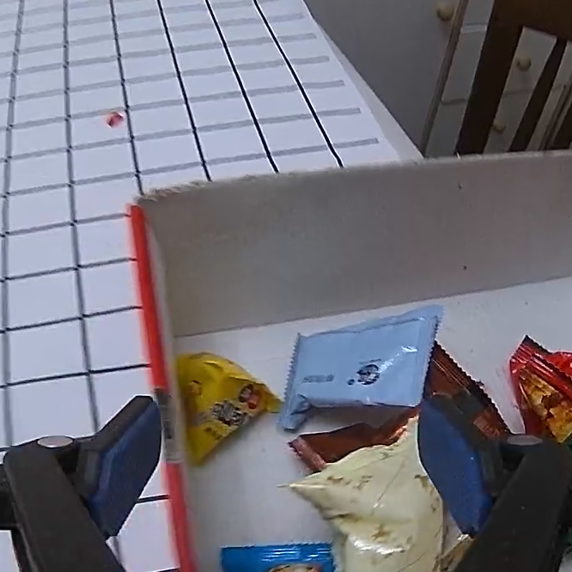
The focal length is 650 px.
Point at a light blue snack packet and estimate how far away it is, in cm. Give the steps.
Pixel: (375, 363)
Endpoints: (288, 382), (430, 354)
Span in pixels = sqrt((430 - 288)^2 + (382 - 354)^2) = 145 px
Real span ≈ 7.4 cm
Distance = focal length * real span / span in pixels = 650 * 7.4 / 145 = 33.2 cm
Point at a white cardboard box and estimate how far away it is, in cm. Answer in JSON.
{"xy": [571, 251], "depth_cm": 38.0}
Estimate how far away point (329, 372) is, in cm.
31.4
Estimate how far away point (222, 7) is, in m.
0.601
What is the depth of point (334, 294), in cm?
35.9
